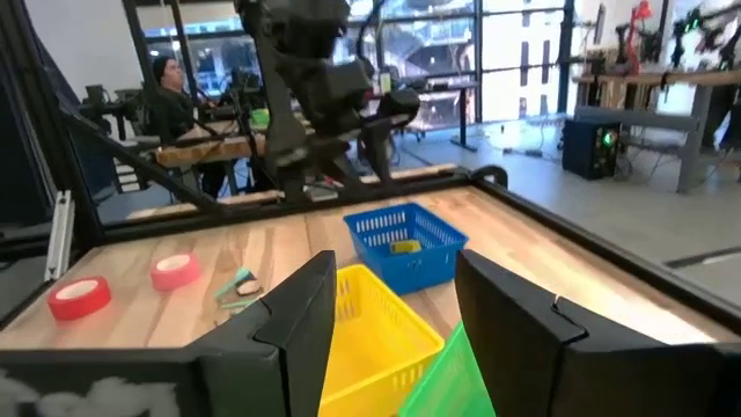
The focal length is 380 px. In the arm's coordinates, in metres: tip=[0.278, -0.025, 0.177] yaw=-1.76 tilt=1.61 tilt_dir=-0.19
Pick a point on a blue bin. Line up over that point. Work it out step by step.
Blue bin: at (410, 271)
Where the gripper would land: below the picture
Offset right in the picture: about 0.014 m
Offset up in the picture: about 0.279 m
Picture right, in the arm's axes = (cos(yaw), sin(yaw)) = (cos(-1.76), sin(-1.76)) = (-0.188, -0.982)
Picture up, in the arm's axes = (-sin(yaw), cos(yaw)) = (0.982, -0.188)
Move = offset right * picture right + offset up * picture up = 0.014 * (-0.188, -0.982) + 0.279 * (0.982, -0.188) = (0.271, -0.066) m
Target = tip + move = (0.278, -0.025) + (0.271, -0.066) = (0.549, -0.091) m
Distance to move = sqrt(0.271^2 + (-0.066)^2) = 0.279 m
Lined up before the move (within 0.02 m)? 0.279 >= 0.02, so no
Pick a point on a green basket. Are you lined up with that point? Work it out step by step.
Green basket: at (448, 394)
Where the gripper would land: below the picture
Offset right in the picture: about 0.023 m
Offset up in the picture: about 0.111 m
Picture right, in the arm's axes = (cos(yaw), sin(yaw)) = (cos(-1.76), sin(-1.76)) = (-0.188, -0.982)
Picture up, in the arm's axes = (-sin(yaw), cos(yaw)) = (0.982, -0.188)
Move = offset right * picture right + offset up * picture up = 0.023 * (-0.188, -0.982) + 0.111 * (0.982, -0.188) = (0.105, -0.043) m
Target = tip + move = (0.278, -0.025) + (0.105, -0.043) = (0.383, -0.068) m
Distance to move = sqrt(0.105^2 + (-0.043)^2) = 0.113 m
Lined up (within 0.02 m)? 0.113 >= 0.02, so no
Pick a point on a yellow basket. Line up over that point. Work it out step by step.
Yellow basket: at (387, 345)
Where the gripper would land: below the picture
Offset right in the picture: about -0.020 m
Offset up in the picture: about 0.198 m
Picture right, in the arm's axes = (cos(yaw), sin(yaw)) = (cos(-1.76), sin(-1.76)) = (-0.188, -0.982)
Picture up, in the arm's axes = (-sin(yaw), cos(yaw)) = (0.982, -0.188)
Move = offset right * picture right + offset up * picture up = -0.020 * (-0.188, -0.982) + 0.198 * (0.982, -0.188) = (0.198, -0.018) m
Target = tip + move = (0.278, -0.025) + (0.198, -0.018) = (0.476, -0.043) m
Distance to move = sqrt(0.198^2 + (-0.018)^2) = 0.199 m
Lined up before the move (within 0.02 m)? 0.199 >= 0.02, so no
